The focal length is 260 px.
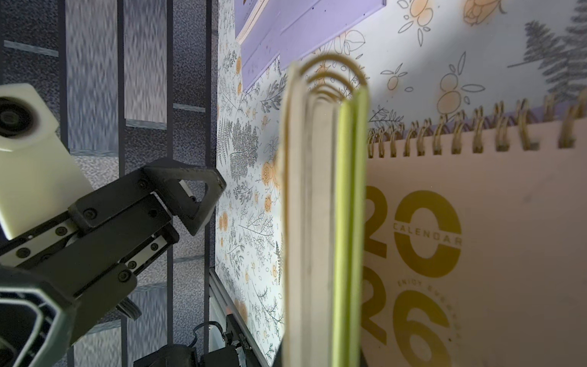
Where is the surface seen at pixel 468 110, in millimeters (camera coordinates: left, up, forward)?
(-87, 34, 120)

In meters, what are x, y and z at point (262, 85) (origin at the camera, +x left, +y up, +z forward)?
(0.041, 0.126, 0.359)

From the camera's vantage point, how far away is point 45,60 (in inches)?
21.19

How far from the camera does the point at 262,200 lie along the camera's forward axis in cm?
36.7

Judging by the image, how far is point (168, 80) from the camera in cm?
63.2

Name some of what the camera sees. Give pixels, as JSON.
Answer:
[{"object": "peach calendar", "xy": [501, 268]}]

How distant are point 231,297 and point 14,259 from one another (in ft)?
1.288

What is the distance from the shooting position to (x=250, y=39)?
1.267 ft

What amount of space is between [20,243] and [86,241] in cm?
2.9

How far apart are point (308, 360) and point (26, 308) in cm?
14.1

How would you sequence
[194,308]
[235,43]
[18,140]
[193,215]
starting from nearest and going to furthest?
[18,140] < [193,215] < [235,43] < [194,308]

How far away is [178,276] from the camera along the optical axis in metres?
0.678

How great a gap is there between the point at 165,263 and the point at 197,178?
55.5cm

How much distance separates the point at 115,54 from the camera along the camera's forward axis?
58.4cm

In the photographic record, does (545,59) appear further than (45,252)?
No

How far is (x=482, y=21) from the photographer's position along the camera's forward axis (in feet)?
0.375

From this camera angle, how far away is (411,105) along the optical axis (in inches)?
5.90
